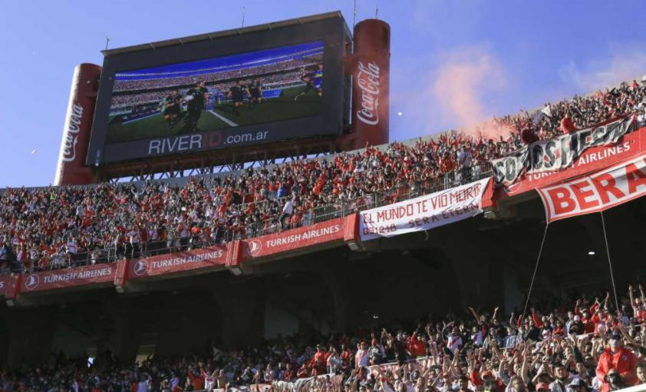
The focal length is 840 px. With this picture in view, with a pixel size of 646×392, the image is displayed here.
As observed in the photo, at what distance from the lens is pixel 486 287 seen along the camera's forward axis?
91.4ft

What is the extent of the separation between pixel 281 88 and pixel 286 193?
1078cm

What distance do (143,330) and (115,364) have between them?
208 inches

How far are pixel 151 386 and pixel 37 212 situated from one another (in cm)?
1609

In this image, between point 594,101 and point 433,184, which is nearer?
point 433,184

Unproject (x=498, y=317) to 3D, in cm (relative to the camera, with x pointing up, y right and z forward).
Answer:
(-375, 543, 2608)

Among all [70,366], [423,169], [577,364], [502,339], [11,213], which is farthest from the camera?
[11,213]

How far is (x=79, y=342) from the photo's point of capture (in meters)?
41.2

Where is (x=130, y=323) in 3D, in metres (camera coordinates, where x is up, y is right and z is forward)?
(-5.52, -8.39, 36.59)

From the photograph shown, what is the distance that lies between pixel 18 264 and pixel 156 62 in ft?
54.6

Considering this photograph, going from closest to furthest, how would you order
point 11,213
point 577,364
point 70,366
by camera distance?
point 577,364
point 70,366
point 11,213

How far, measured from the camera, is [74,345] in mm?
40750

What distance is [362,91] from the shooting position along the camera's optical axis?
42.6 metres

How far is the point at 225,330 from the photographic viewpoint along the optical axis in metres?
33.4

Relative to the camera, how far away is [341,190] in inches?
1203

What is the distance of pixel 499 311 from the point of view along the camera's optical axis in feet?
87.7

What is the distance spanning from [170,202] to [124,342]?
6688 millimetres

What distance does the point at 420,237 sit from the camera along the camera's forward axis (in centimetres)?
2764

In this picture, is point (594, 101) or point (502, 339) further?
point (594, 101)

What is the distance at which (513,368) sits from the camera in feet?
52.2

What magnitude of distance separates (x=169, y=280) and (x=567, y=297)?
1521 cm

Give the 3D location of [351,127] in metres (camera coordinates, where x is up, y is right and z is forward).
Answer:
(3.41, 1.41, 42.22)

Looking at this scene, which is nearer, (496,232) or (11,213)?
(496,232)
